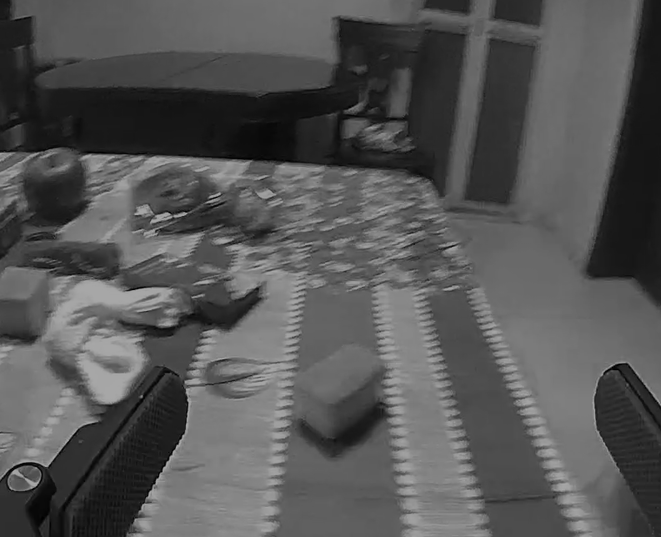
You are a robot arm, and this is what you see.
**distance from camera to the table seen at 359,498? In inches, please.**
9.0

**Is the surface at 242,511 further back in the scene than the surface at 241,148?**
no

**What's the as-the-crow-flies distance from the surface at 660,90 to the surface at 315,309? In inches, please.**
78.8

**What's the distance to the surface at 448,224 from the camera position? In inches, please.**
22.1

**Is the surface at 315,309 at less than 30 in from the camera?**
yes

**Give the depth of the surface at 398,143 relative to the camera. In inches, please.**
81.7

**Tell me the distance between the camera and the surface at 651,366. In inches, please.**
58.7

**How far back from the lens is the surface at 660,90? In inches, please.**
65.9

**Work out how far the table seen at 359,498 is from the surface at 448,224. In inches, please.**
15.2

